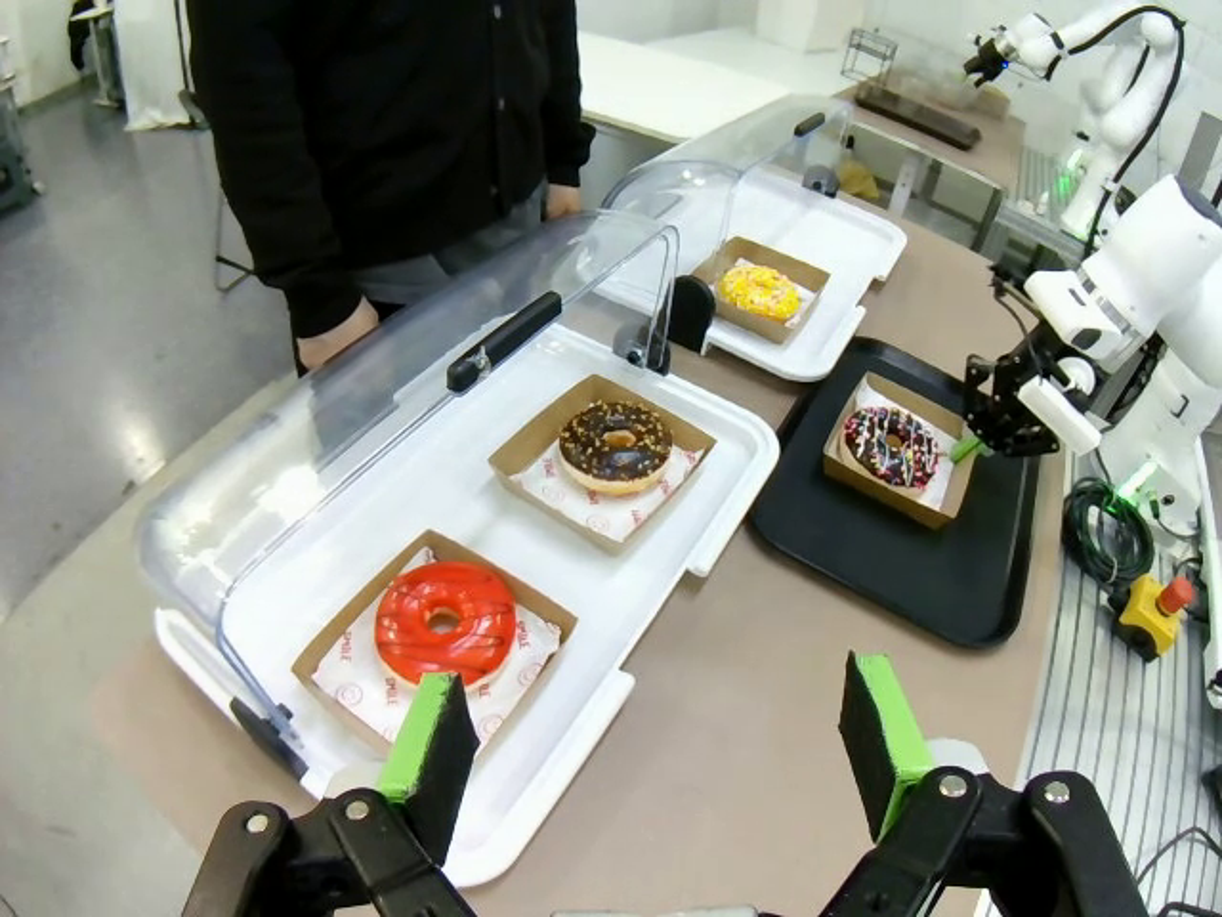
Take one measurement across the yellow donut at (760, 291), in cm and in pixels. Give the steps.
True span: about 9.3 cm
Edges: (719, 279), (800, 302)
Span in the image = sqrt((800 - 719)^2 + (302 - 279)^2) = 84 px
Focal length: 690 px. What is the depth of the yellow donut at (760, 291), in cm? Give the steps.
Distance = focal length * true span / span in the image = 690 * 9.3 / 84 = 76.4 cm
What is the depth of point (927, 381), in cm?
72.1
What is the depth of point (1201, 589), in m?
0.716
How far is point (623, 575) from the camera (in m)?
0.504
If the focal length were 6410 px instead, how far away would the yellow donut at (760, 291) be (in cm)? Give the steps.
Distance = focal length * true span / span in the image = 6410 * 9.3 / 84 = 709.7 cm
